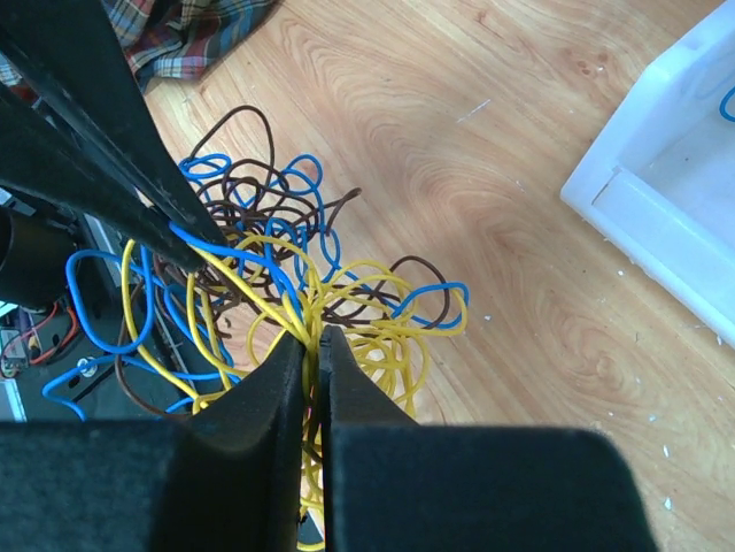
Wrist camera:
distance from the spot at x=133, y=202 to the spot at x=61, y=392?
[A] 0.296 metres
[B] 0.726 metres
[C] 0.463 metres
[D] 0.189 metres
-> A
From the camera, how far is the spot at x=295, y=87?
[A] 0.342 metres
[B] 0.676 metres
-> A
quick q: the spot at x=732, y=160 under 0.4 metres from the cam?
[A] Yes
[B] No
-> A
